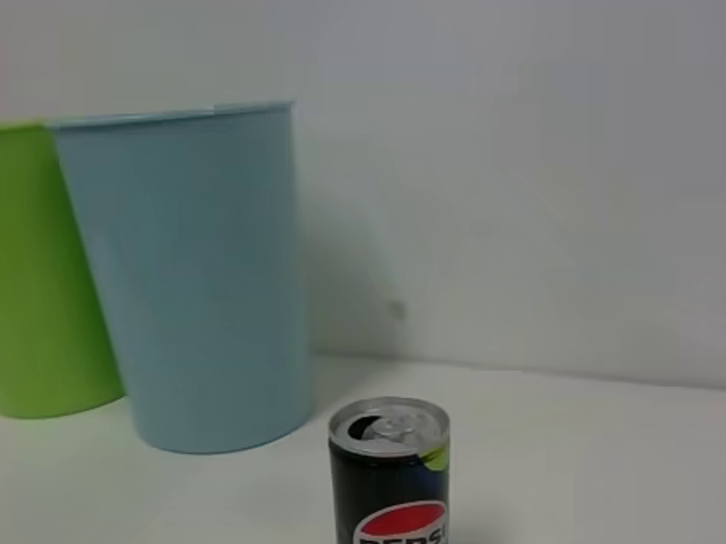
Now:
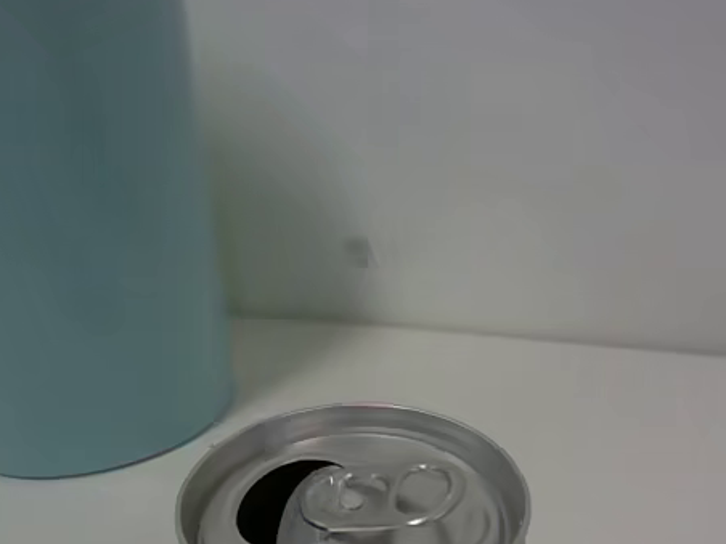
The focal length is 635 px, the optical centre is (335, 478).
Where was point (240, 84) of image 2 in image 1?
[321, 202]
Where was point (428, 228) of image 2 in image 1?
[446, 296]
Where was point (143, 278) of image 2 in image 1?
[268, 333]
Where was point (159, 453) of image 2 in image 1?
[269, 440]
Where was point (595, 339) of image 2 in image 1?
[562, 372]
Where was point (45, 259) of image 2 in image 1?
[218, 323]
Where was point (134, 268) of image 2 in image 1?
[264, 327]
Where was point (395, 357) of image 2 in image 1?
[422, 383]
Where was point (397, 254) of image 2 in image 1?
[425, 313]
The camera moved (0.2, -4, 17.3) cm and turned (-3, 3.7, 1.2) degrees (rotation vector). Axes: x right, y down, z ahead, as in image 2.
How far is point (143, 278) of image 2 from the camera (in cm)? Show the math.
Match in image 1: (268, 333)
Lens distortion: small
Corrected for the turn = (268, 333) rotated by (3, -3.7, -1.2) degrees = (222, 298)
Shift in x = 222 - 143 = 79 px
Pixels from centre = 222 - 335 = -113 px
Depth = (focal length * move right - pixels from centre * move ahead) / shift = (635 * 0.2 - (-113) * 17.3) / 79 = (127 - (-1954.9)) / 79 = 2081.9 / 79 = 26.4 cm
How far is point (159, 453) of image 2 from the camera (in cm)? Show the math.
Match in image 1: (269, 440)
Lens distortion: small
Corrected for the turn = (269, 440) rotated by (3, -3.7, -1.2) degrees = (226, 408)
Shift in x = 226 - 159 = 67 px
Pixels from centre = 226 - 335 = -109 px
Depth = (focal length * move right - pixels from centre * move ahead) / shift = (635 * 0.2 - (-109) * 17.3) / 67 = (127 - (-1885.7)) / 67 = 2012.7 / 67 = 30.0 cm
